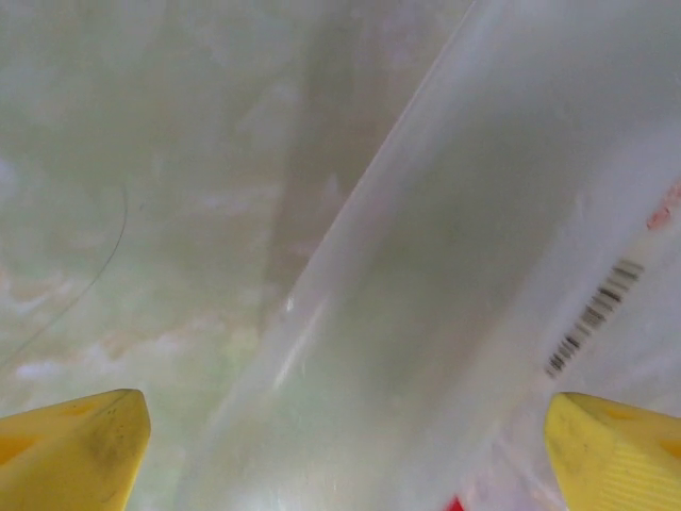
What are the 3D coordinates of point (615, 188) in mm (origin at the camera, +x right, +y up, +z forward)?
(89, 21, 135)

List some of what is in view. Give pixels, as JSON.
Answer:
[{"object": "clear bottle", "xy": [425, 320]}]

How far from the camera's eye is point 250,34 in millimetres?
136

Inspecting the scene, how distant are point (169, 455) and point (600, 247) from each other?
164 millimetres

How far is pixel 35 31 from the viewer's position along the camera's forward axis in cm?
13.9

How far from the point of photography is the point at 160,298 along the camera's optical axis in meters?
0.143

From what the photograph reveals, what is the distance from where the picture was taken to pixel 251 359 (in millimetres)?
144

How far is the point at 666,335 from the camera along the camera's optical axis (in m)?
0.136

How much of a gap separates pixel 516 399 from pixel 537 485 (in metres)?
0.031

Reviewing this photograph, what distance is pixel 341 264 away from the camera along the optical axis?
0.140 metres

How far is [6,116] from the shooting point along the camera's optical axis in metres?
0.141

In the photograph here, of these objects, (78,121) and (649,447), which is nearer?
(649,447)

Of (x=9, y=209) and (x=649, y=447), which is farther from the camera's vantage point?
(x=9, y=209)

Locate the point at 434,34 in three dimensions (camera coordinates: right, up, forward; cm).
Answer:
(3.0, 7.1, 13.3)

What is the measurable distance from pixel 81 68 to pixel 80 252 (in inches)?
2.44

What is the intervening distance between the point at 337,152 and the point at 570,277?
8.7 cm

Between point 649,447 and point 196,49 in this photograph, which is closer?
point 649,447

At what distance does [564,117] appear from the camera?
5.26 inches
